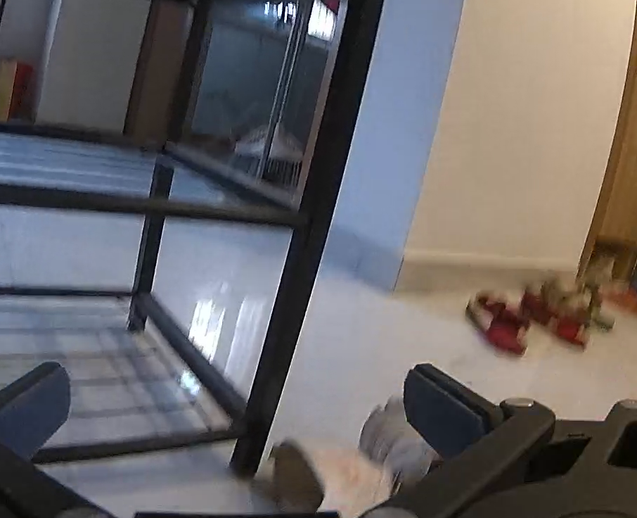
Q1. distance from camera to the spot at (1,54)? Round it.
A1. 232 cm.

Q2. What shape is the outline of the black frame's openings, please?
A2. Roughly rectangular

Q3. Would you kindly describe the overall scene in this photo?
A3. This is an indoor space with a shiny, pale floor and light-coloured walls, seen at a tilt. A black frame with bars stands on the left, and some red footwear lies on the floor near the wall on the right. Part of a dark gripper shows along the bottom, with some pale, blurry items just beyond it.

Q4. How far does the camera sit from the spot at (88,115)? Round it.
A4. 236 cm.

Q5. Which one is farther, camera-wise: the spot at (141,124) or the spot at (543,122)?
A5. The spot at (141,124).

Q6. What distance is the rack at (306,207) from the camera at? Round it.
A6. 42 cm.

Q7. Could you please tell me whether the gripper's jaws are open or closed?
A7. The gripper's jaws are open, with a wide gap between them.

